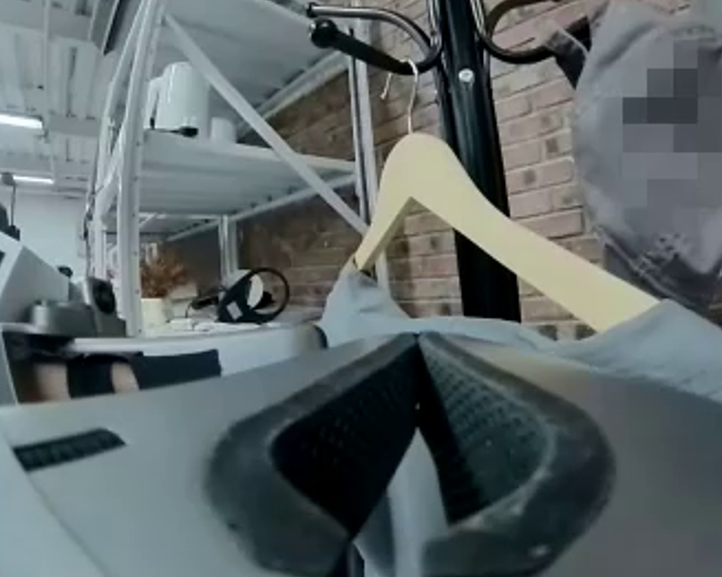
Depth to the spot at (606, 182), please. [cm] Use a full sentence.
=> The estimated depth of the spot at (606, 182) from the camera is 14.1 cm.
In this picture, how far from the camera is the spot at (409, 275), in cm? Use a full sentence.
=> In camera coordinates, the spot at (409, 275) has a depth of 96.4 cm.
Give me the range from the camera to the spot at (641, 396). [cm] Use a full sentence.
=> The spot at (641, 396) appears at a camera distance of 6.5 cm.
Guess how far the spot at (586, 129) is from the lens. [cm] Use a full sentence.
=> The camera sees the spot at (586, 129) at a depth of 14.4 cm.
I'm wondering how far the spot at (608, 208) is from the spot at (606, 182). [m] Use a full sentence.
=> A string stretched from the spot at (606, 182) to the spot at (608, 208) would measure 0.014 m.
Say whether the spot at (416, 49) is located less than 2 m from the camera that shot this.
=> Yes
